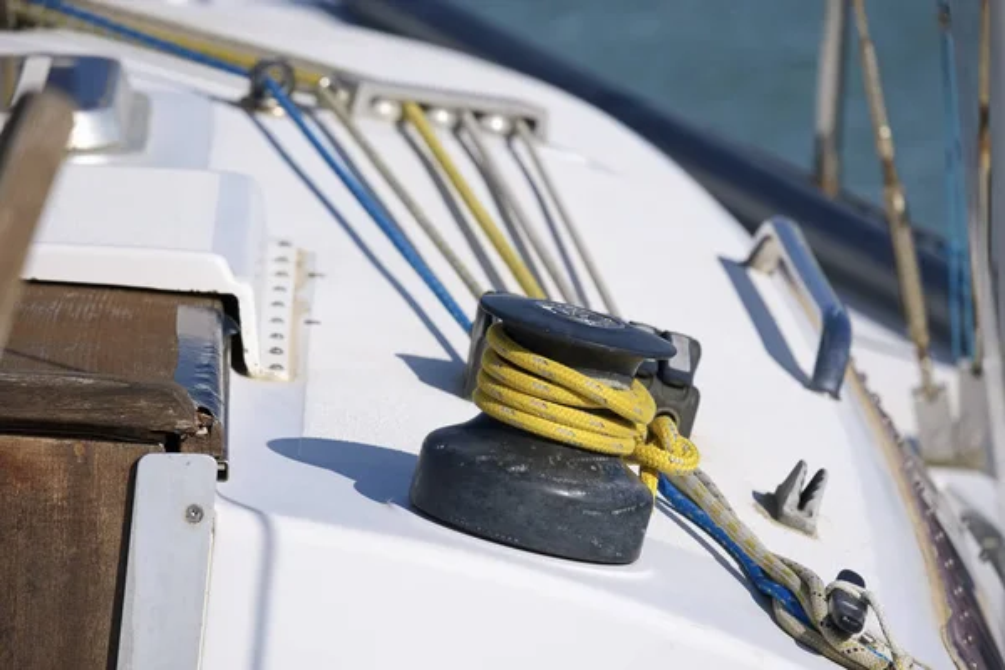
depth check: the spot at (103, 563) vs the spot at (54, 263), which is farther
The spot at (54, 263)

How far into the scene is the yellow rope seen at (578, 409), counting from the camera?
About 1.42 m

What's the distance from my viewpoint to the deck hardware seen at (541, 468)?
About 1.42 m

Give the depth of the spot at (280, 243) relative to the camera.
About 1.89 m

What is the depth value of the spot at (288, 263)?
About 1.85 m

